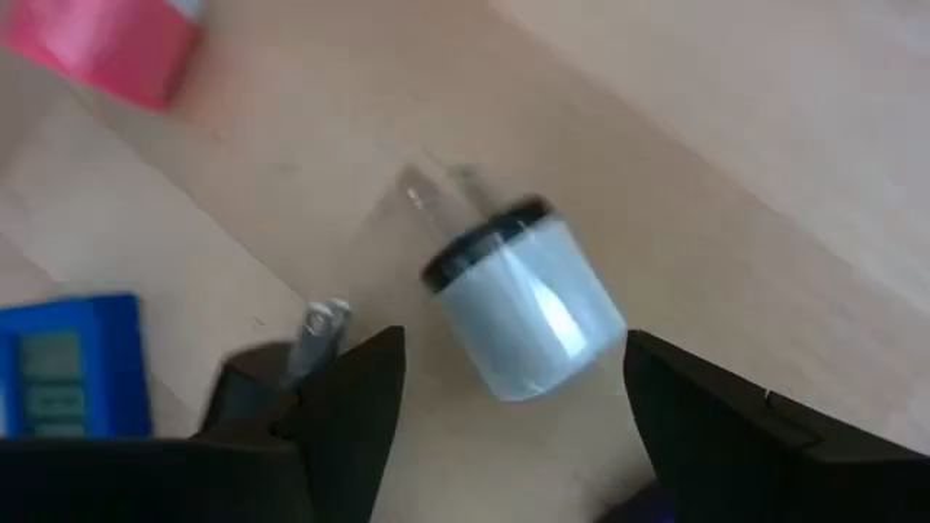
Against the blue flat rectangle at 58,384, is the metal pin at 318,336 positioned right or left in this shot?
right

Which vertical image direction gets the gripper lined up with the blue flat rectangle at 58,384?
down

